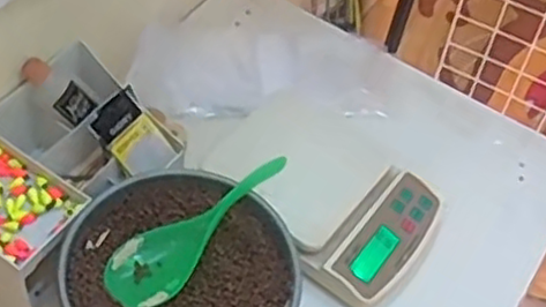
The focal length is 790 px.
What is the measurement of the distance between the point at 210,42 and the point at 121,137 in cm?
23.3

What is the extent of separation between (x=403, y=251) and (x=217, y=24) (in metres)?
0.385

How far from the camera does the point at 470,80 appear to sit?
1.252 meters

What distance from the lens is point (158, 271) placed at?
2.169ft

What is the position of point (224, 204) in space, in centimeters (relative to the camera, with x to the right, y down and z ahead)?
(-4.3, 4.5, 69.1)

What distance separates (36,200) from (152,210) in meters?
0.103

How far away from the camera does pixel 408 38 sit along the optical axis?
1405mm

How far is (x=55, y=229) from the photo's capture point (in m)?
0.673

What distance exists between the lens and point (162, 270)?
0.662 meters

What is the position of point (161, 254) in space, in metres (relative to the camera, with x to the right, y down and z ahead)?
(-0.096, 0.087, 0.670)

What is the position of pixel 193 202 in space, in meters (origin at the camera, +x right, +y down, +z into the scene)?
(-0.072, 0.044, 0.706)

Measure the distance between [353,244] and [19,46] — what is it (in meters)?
0.370

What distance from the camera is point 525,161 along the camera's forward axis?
0.892 meters

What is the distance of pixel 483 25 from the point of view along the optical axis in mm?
1189

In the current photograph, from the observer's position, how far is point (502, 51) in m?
1.178

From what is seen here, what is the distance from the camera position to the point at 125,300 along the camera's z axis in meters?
0.642

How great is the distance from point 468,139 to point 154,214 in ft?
1.282

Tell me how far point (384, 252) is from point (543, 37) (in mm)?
536

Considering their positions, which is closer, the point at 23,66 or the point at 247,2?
the point at 23,66
